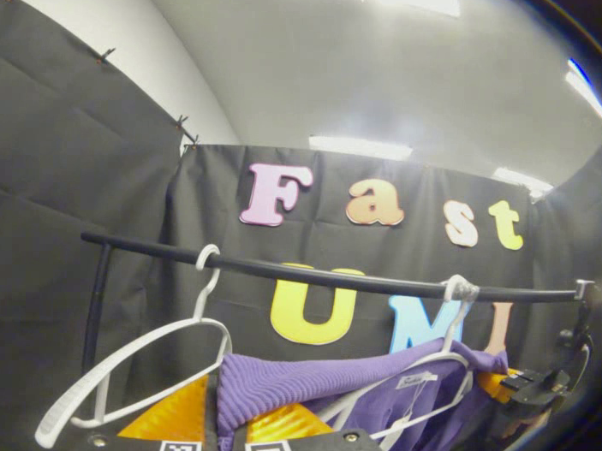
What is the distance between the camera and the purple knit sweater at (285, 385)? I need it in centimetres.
Around 11.0 cm.
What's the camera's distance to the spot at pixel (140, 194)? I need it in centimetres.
92.0 cm, roughly.
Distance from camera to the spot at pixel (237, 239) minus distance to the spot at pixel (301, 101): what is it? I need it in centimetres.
-120.0 cm.
